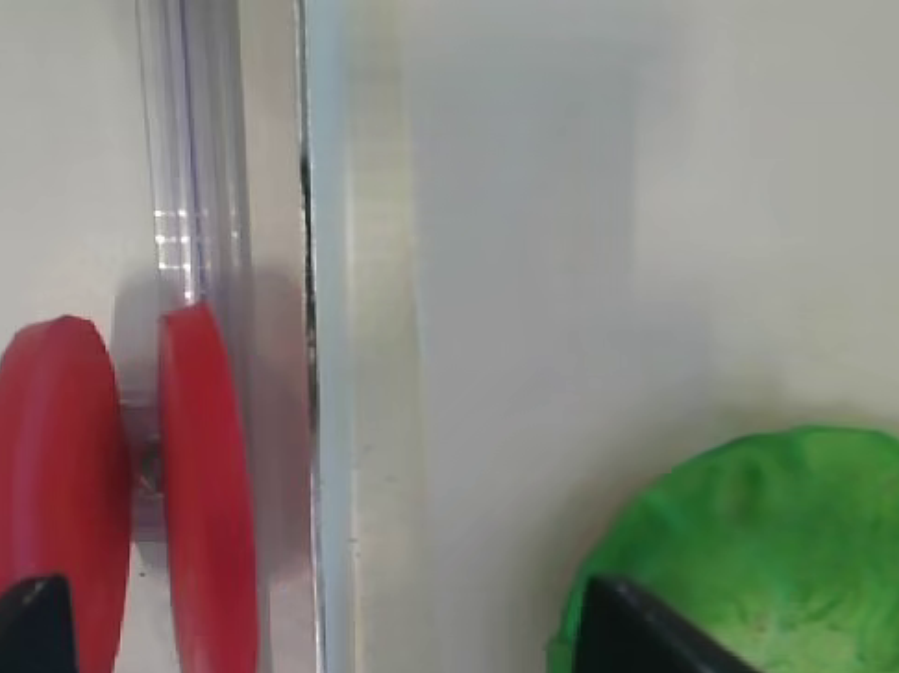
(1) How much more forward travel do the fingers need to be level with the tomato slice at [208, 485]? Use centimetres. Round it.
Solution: Roughly 3 cm.
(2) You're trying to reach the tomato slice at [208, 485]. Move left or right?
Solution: Left.
